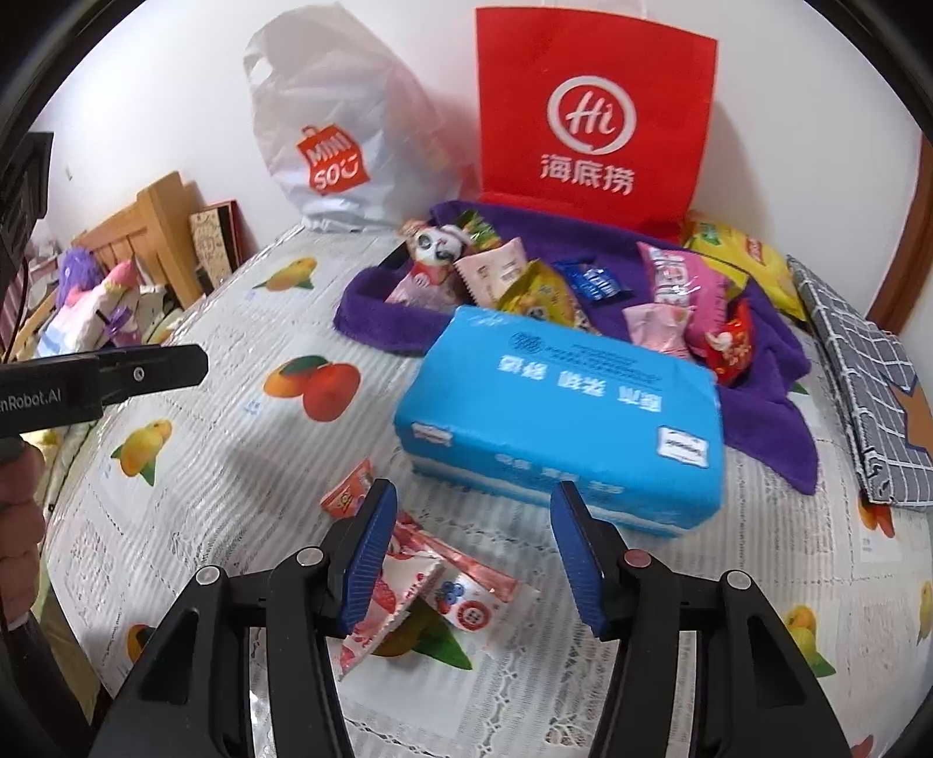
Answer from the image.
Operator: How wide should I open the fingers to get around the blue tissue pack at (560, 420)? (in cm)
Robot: 9
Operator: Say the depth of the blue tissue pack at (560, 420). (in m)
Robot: 0.15
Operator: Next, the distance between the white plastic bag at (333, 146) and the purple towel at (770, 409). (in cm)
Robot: 48
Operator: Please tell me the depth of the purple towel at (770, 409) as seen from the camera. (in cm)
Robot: 17
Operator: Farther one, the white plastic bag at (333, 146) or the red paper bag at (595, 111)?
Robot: white plastic bag
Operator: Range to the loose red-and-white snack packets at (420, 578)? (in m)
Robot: 0.13
